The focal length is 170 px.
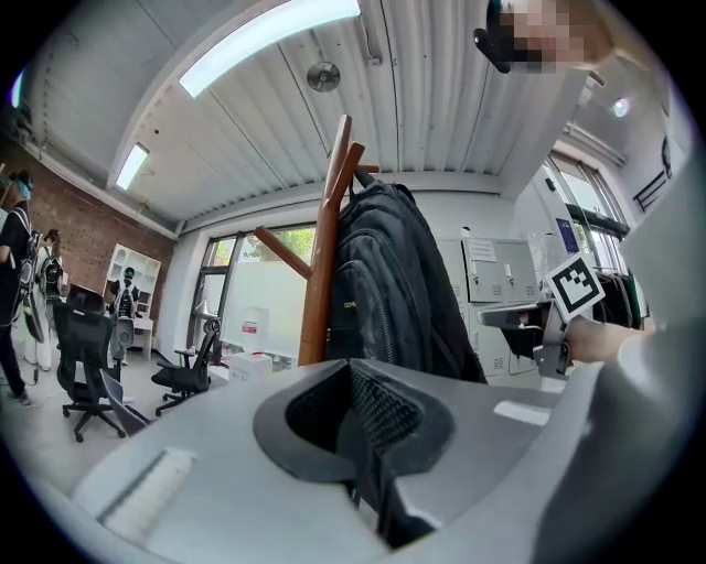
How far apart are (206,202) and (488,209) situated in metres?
4.266

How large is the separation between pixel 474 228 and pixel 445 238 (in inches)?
35.36

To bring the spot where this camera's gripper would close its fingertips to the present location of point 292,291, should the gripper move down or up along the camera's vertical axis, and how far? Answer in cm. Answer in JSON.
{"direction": "down", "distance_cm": 11.8}

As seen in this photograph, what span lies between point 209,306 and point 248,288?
1.157m

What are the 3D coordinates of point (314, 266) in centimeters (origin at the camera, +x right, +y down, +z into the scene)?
(-4.6, -1.6, 21.7)

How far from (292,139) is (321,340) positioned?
205.0 cm

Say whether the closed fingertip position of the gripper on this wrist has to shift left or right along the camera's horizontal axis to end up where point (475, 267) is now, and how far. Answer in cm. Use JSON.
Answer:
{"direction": "right", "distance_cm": 82.7}

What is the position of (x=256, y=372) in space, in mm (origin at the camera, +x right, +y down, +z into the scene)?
(-841, 859, 1273)

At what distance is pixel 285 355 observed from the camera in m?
1.922

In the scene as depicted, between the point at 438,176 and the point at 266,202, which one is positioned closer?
the point at 438,176

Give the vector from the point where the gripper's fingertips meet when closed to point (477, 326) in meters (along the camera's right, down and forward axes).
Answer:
(0.785, 0.249, 0.757)

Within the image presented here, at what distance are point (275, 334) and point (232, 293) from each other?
109.4cm

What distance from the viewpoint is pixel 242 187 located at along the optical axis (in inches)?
80.47

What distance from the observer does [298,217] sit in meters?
2.274

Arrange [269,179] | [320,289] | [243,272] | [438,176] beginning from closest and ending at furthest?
[320,289] < [438,176] < [269,179] < [243,272]

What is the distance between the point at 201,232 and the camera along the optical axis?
265.6cm

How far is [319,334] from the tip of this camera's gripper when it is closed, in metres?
0.099

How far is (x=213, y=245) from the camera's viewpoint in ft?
9.513

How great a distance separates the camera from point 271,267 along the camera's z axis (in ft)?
7.575

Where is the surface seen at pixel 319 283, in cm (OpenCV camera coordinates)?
(-3.9, 0.7, 21.0)

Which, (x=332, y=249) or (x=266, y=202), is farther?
(x=266, y=202)

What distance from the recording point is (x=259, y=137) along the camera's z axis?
1.334m

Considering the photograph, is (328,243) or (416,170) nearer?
(328,243)

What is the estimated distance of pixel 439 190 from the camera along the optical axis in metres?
1.714

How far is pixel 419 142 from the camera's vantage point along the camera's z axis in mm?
1372

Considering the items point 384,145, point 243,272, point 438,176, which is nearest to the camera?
point 384,145

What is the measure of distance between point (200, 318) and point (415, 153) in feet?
14.084
